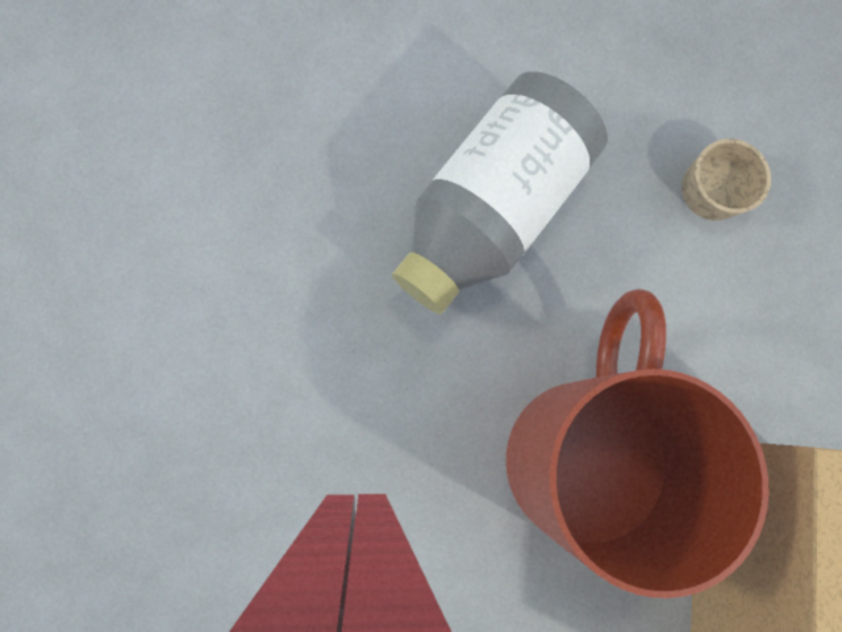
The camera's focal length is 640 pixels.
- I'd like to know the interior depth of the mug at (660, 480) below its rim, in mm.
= 82
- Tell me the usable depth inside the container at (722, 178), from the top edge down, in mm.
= 16
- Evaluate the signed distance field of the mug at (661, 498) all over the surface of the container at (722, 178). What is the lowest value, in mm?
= 75
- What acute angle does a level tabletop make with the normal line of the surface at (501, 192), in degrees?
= 82
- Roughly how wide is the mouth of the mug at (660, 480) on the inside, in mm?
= 76
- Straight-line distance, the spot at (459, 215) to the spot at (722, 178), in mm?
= 159
